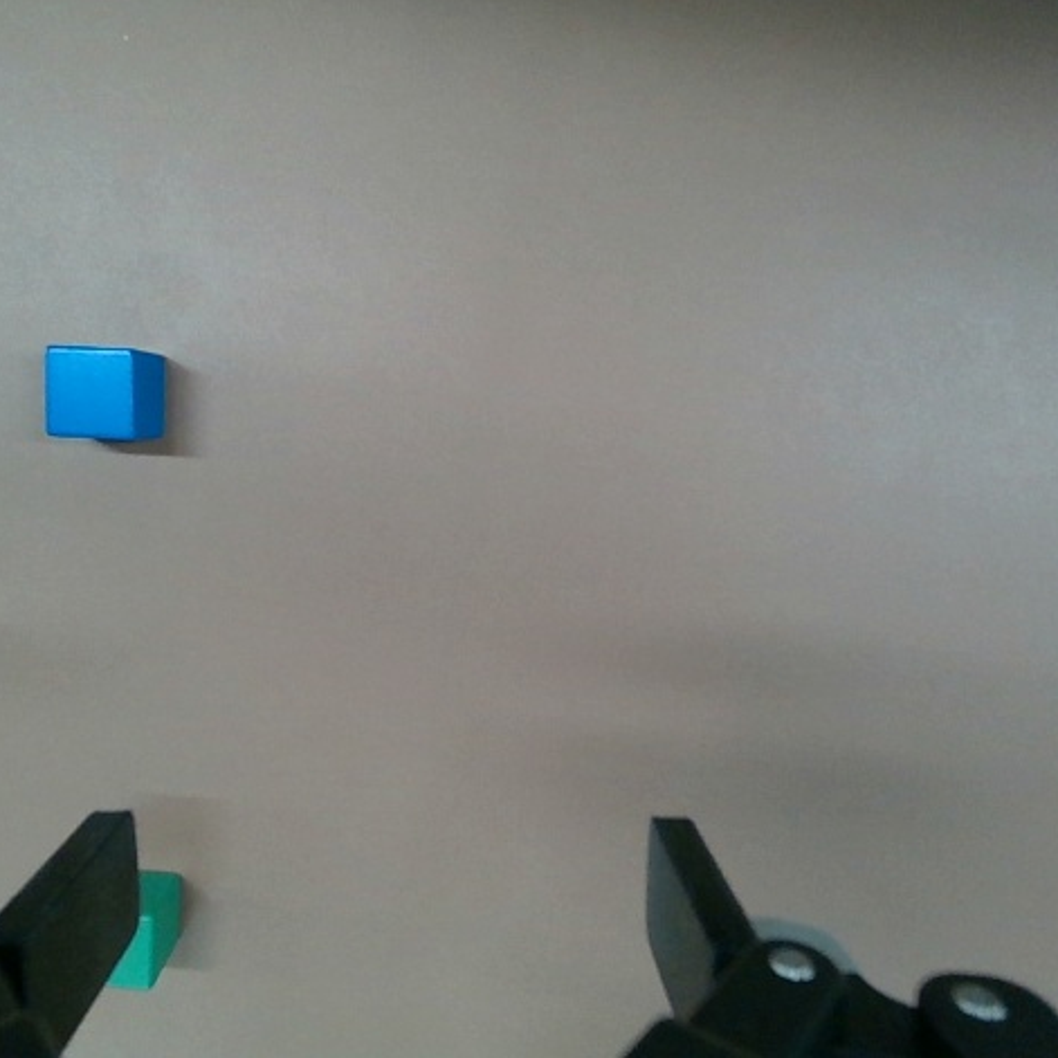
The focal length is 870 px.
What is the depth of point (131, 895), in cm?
15.4
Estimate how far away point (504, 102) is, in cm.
50.3
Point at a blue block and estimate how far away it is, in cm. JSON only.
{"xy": [102, 389], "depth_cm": 48.0}
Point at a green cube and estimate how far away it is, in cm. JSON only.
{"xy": [162, 888], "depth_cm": 54.6}
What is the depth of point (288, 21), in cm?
49.7
